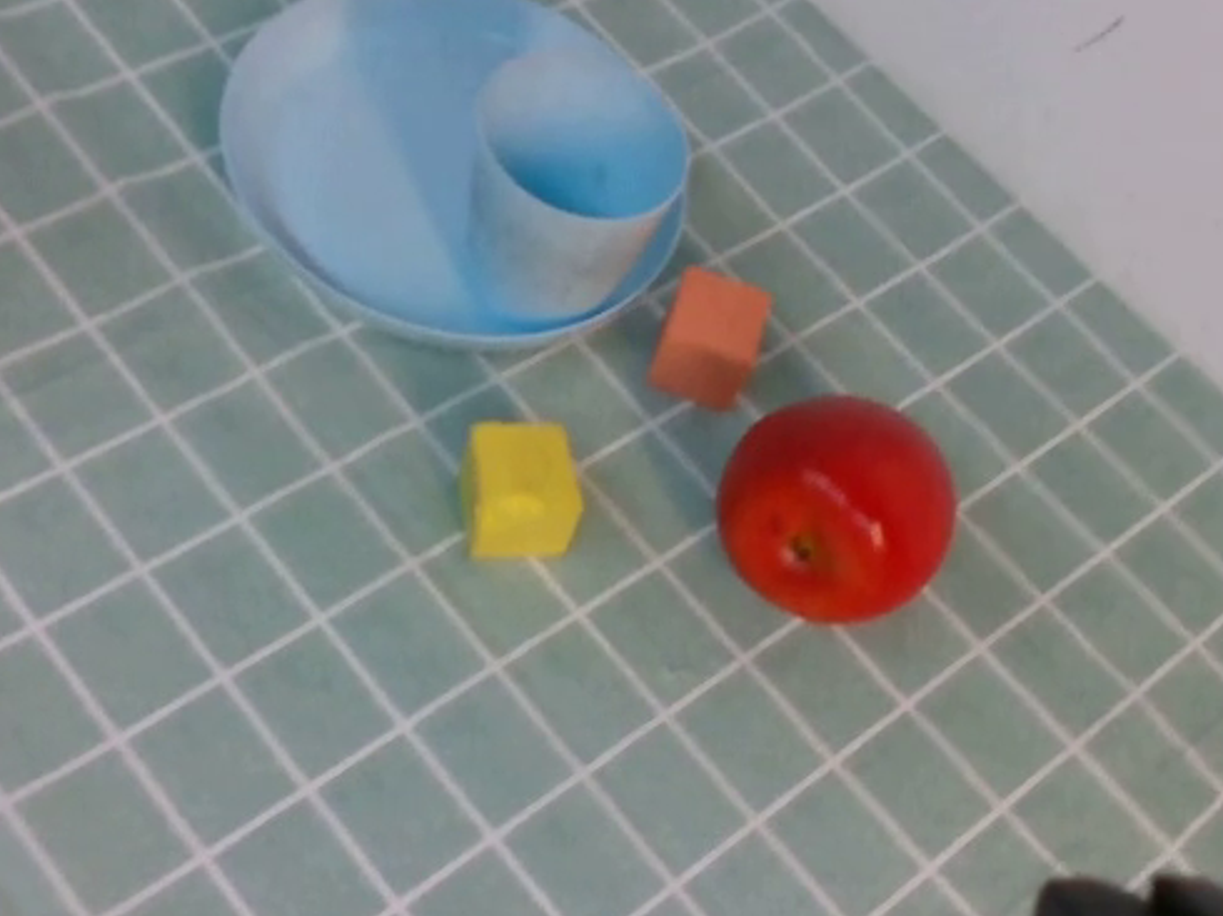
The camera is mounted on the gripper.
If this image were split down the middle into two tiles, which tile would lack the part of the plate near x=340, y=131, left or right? right
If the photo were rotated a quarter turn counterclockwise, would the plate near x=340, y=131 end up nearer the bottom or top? bottom
